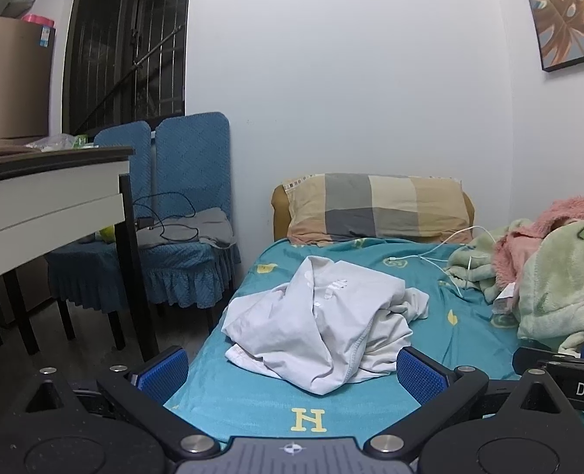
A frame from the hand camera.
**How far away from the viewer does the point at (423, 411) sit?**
2.6 inches

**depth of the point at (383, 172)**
53.5 inches

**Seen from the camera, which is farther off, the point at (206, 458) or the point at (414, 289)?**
The point at (414, 289)

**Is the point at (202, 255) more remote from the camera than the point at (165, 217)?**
Nope

